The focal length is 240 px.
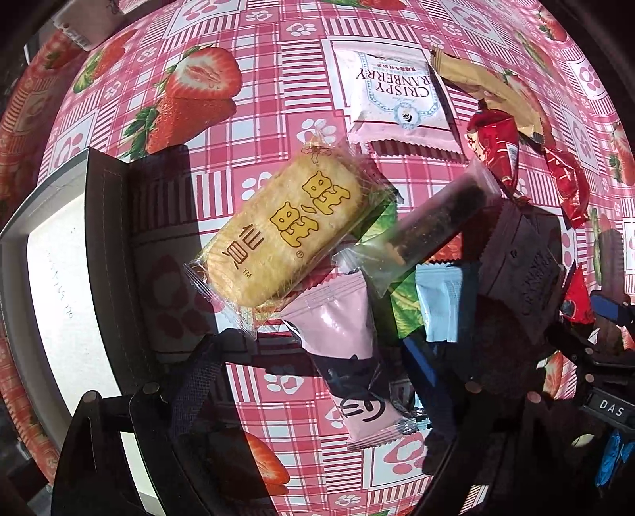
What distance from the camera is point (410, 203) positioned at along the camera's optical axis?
110 millimetres

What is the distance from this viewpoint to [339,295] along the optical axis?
104 millimetres

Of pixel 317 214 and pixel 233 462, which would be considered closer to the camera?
pixel 317 214

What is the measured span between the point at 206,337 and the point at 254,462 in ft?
0.308

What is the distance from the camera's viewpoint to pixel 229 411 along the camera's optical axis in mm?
116

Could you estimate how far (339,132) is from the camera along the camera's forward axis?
0.107 meters

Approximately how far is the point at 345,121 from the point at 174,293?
0.407 ft

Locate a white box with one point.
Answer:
(68, 286)

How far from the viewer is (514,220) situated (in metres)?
0.098

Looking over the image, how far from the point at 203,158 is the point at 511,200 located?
0.172m

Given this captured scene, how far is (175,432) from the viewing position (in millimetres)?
56

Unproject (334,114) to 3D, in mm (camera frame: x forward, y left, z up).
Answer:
(107, -12, 80)

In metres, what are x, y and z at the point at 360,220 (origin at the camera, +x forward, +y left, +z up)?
(0.103, -0.021, 0.021)

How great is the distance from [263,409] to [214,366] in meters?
0.040

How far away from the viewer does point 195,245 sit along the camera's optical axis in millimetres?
111

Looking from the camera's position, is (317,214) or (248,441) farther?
(248,441)

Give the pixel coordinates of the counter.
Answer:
[278,60]

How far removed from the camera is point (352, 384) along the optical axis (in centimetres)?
9.7
